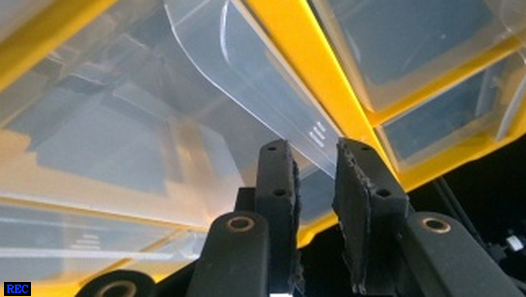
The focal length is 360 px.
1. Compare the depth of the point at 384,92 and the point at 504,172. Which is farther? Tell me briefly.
The more distant is the point at 504,172.
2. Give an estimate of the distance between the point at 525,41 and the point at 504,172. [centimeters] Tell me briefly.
Straight line: 227.7 cm.
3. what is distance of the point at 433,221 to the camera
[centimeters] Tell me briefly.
I'd estimate 6.9 cm.
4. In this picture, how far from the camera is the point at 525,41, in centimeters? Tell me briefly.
Around 16.4 cm.
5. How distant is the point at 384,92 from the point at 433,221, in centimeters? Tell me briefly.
About 10.6 cm, straight-line.
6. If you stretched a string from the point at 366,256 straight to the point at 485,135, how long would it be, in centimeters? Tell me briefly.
I get 24.3 cm.
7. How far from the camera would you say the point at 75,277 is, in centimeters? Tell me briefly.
The depth is 21.0 cm.
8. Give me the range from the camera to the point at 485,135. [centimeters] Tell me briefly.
Roughly 26.4 cm from the viewpoint.
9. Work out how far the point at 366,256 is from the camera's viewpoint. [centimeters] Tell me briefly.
Close to 7.6 cm.
